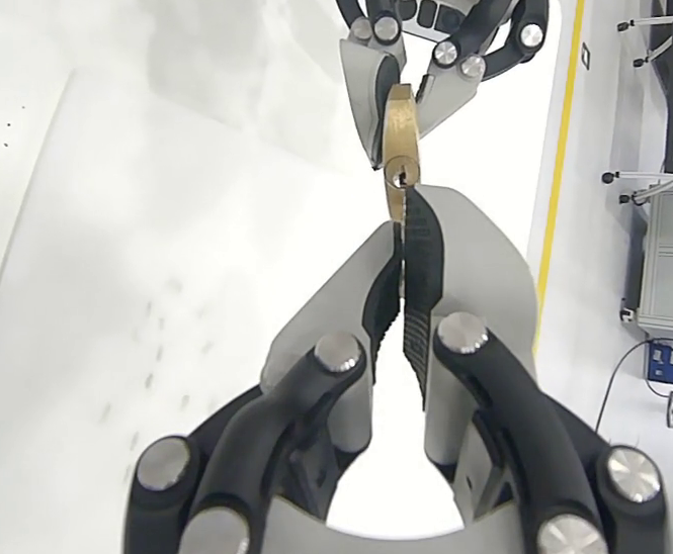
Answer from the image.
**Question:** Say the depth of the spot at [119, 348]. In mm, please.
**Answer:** 255 mm.

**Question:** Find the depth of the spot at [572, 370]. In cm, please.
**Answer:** I'd say 245.1 cm.

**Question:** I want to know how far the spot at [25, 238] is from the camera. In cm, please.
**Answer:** The spot at [25, 238] sits about 22.4 cm away.

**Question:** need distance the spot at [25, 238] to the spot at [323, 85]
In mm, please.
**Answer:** The distance is about 204 mm.

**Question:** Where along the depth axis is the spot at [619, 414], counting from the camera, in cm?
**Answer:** About 307.7 cm.

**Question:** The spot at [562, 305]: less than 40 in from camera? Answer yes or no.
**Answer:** no

